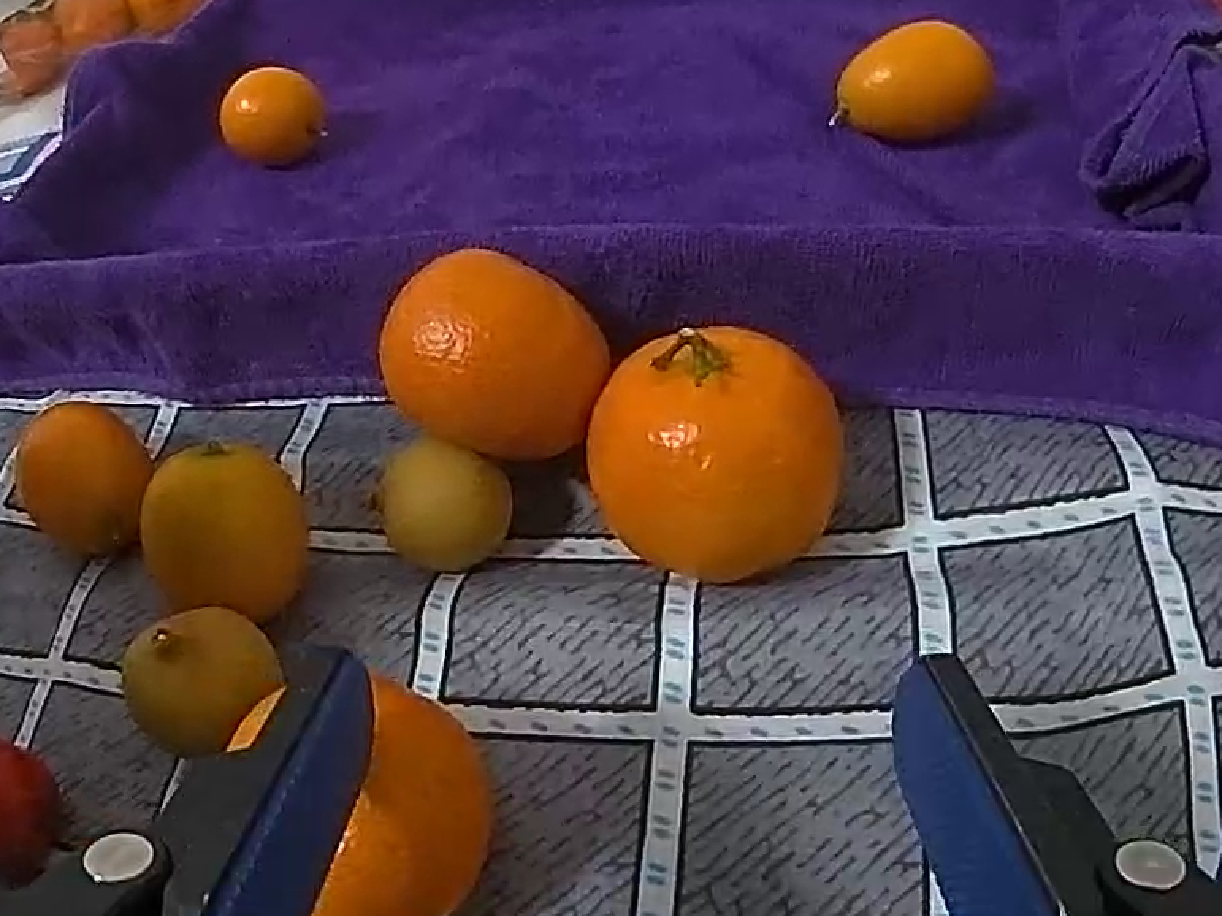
### Relative to the small red fruit near (0, 802), is the camera's pointing error a leftward one?
no

### Suppose the large orange near (714, 436) stays put and the small red fruit near (0, 802) is blown away from it. Would the small red fruit near (0, 802) drift to the right in the photo?
no

### If rows were numbered upward starting from the bottom edge, which of the small red fruit near (0, 802) or the large orange near (714, 436) would be in a lower-numbered row?
the small red fruit

